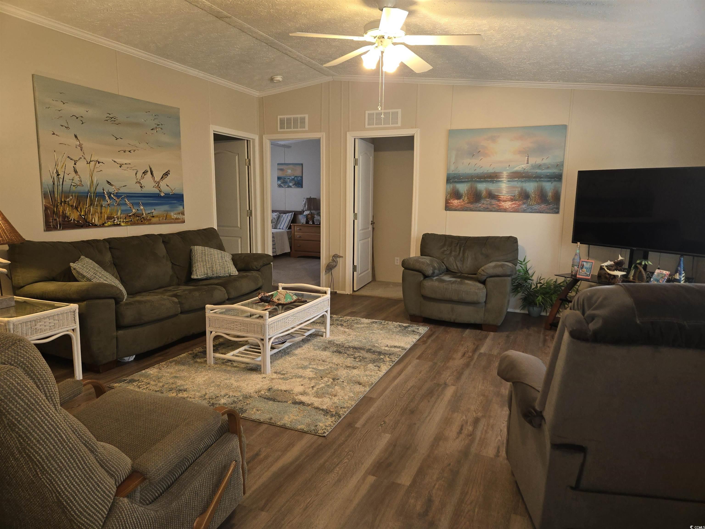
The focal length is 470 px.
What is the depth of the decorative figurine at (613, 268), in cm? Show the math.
Edge pixels: (597, 273), (626, 273)
Real span ≈ 25.6 cm
Span in the image = 626 - 597 = 29 px
Distance from the camera = focal length · real span / span in the image = 470 · 25.6 / 29 = 414.9 cm
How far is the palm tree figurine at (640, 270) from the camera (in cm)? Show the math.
Edge pixels: (627, 275), (651, 275)
Real span ≈ 21.0 cm
Span in the image = 651 - 627 = 24 px
Distance from the camera = focal length · real span / span in the image = 470 · 21.0 / 24 = 411.2 cm
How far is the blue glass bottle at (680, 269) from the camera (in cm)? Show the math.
Edge pixels: (680, 255), (682, 283)
Real span ≈ 22.3 cm
Span in the image = √((682 - 680)² + (283 - 255)²) = 28 px
Distance from the camera = focal length · real span / span in the image = 470 · 22.3 / 28 = 374.3 cm
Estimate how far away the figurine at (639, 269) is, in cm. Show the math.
Edge pixels: (627, 273), (648, 273)
Real span ≈ 18.8 cm
Span in the image = 648 - 627 = 21 px
Distance from the camera = focal length · real span / span in the image = 470 · 18.8 / 21 = 420.8 cm
